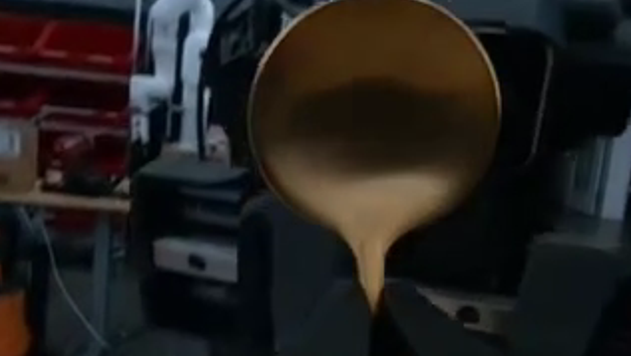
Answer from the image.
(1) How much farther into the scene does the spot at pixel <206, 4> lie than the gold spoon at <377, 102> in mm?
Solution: 2263 mm
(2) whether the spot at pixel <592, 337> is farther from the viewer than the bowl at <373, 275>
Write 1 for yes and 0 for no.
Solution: 1
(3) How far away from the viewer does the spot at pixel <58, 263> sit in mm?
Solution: 3162 mm
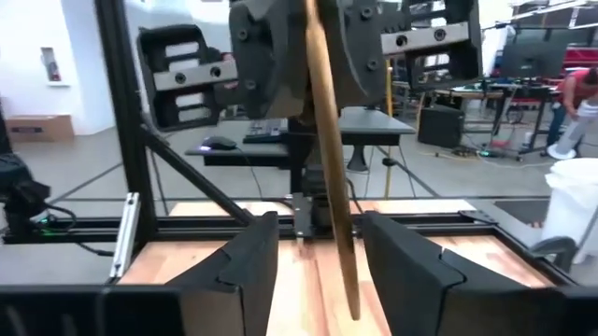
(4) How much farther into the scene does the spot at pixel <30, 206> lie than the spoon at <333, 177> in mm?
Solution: 477 mm
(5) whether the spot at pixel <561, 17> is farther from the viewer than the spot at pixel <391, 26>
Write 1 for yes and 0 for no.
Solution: 1
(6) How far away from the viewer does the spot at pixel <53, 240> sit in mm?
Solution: 600 mm
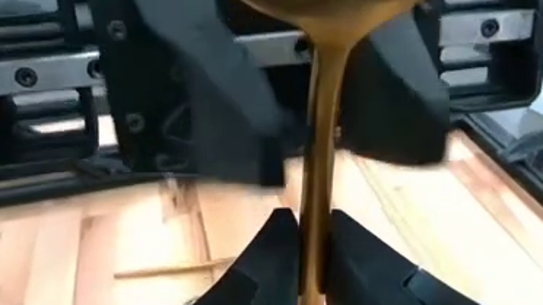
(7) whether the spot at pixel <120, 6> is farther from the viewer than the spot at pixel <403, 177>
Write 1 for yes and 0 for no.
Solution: 0
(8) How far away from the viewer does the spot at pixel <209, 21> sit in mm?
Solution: 106 mm
